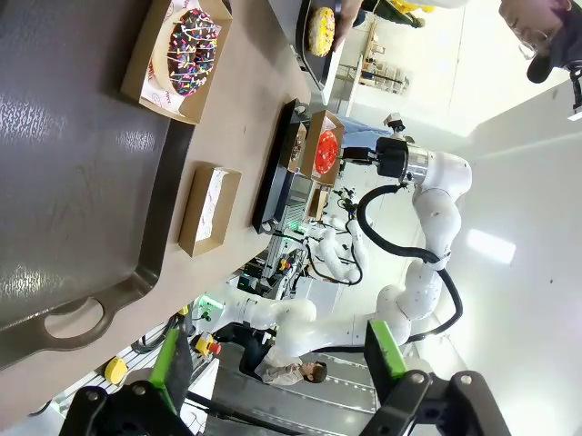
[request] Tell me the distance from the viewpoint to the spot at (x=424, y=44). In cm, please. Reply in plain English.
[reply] The depth of the spot at (x=424, y=44) is 406.2 cm.
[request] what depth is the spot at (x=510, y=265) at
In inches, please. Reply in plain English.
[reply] The camera sees the spot at (x=510, y=265) at a depth of 93.0 in.
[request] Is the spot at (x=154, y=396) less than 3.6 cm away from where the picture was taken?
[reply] No.
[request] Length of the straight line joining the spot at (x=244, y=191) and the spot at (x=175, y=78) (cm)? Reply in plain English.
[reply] The distance separating the spot at (x=244, y=191) and the spot at (x=175, y=78) is roughly 48.0 cm.
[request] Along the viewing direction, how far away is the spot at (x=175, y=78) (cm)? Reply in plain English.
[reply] Relative to the camera, the spot at (x=175, y=78) sits at a depth of 29.1 cm.
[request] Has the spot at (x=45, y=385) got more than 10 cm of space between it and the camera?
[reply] Yes.
